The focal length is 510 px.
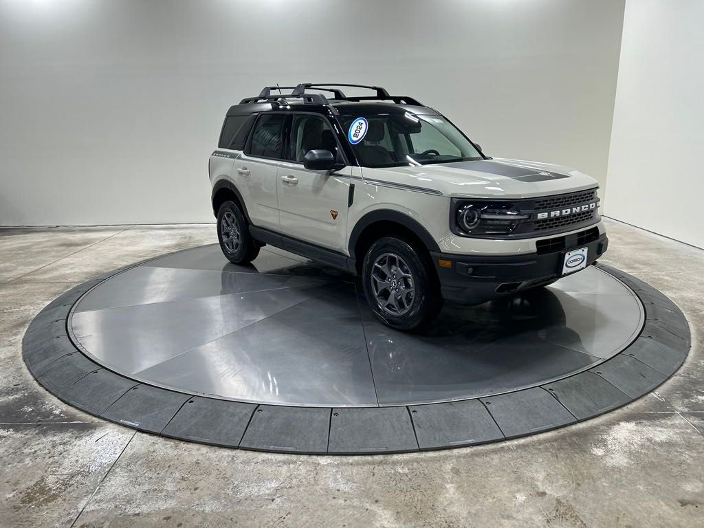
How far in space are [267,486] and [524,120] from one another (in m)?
7.55

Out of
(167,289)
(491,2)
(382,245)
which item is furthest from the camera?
(491,2)

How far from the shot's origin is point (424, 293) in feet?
11.9

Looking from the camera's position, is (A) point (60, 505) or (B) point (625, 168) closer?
(A) point (60, 505)

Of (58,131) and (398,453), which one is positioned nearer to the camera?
(398,453)

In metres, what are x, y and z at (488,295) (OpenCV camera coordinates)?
(0.92, 0.21, 3.43)

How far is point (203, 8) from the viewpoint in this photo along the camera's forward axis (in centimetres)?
801

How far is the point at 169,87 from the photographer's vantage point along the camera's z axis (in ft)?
27.2

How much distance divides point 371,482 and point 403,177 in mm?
2123

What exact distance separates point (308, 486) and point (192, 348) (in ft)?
5.71

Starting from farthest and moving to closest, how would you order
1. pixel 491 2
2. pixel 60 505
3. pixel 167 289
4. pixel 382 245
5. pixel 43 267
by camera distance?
pixel 491 2, pixel 43 267, pixel 167 289, pixel 382 245, pixel 60 505

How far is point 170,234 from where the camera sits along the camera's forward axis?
8.05 meters

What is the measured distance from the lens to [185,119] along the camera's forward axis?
841 centimetres

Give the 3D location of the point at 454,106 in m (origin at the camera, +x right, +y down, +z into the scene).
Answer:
(1.66, -2.55, 8.26)

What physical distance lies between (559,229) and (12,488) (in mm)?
3502

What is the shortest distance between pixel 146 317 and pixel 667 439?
3866 millimetres

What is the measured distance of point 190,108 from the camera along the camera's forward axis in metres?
8.37

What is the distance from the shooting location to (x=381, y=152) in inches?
163

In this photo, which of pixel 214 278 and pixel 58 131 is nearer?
pixel 214 278

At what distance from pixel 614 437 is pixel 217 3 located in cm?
807

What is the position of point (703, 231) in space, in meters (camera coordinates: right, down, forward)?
(4.50, -0.42, 6.53)

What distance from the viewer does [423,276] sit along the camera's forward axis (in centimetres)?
362

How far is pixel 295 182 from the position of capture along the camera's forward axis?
15.1 feet
